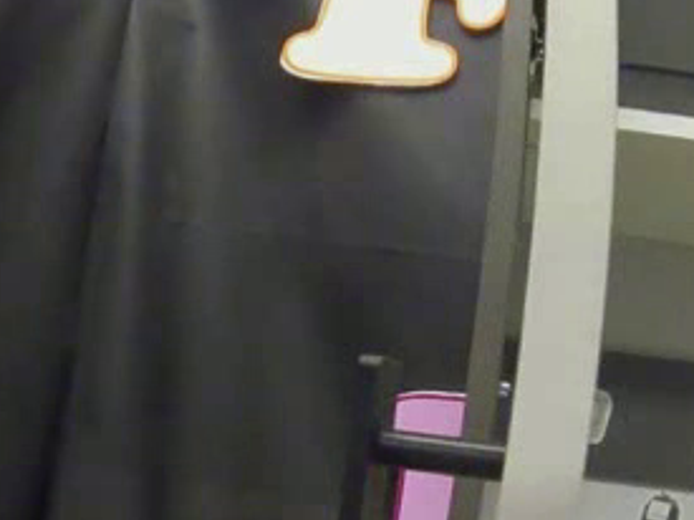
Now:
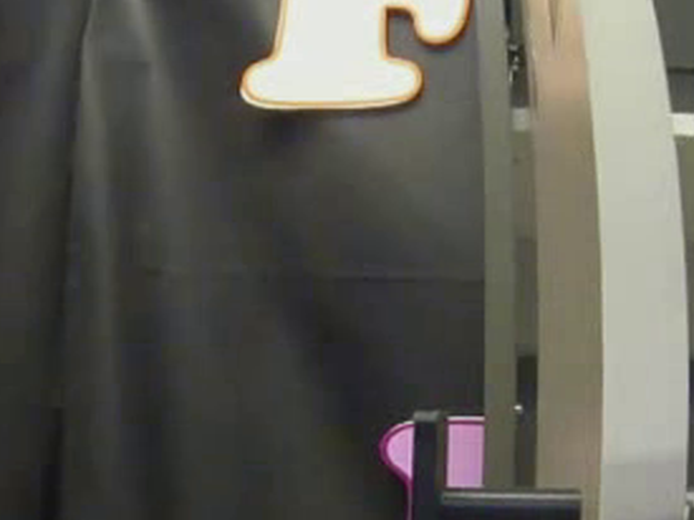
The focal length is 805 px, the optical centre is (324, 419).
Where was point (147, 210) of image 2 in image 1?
[178, 167]
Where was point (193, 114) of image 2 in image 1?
[232, 78]
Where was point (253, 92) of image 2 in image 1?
[292, 61]
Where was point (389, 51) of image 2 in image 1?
[429, 33]
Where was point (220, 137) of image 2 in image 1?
[258, 102]
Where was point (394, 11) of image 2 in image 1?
out of view
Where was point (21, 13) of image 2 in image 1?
out of view
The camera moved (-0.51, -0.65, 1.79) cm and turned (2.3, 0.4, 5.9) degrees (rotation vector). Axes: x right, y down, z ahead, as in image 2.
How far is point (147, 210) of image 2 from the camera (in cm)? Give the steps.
Same point in image 1: (178, 167)
Lens distortion: too large to triangulate
Depth by eye: about 86.0 cm
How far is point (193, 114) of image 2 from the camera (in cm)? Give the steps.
Same point in image 1: (232, 78)
Lens distortion: too large to triangulate
Depth by eye: about 87.1 cm
